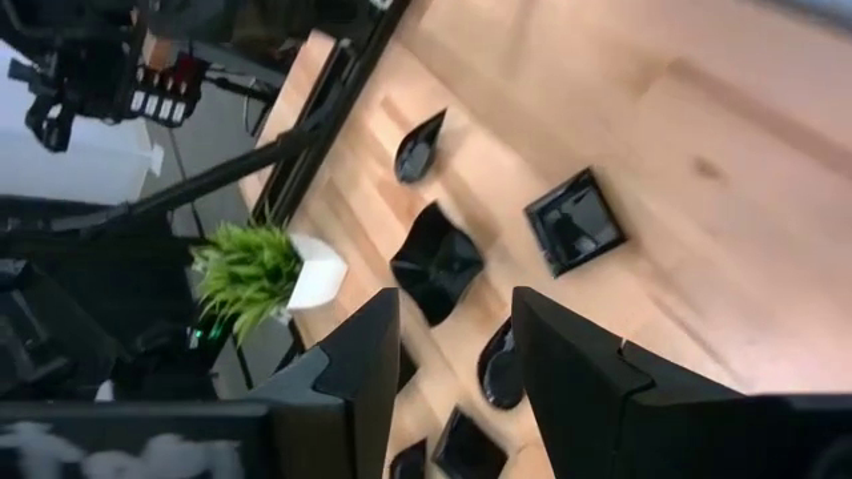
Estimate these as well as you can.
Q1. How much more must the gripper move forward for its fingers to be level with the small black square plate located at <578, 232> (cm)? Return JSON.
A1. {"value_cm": 21.0}

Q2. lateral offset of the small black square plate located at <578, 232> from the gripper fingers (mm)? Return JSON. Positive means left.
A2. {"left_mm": -105}

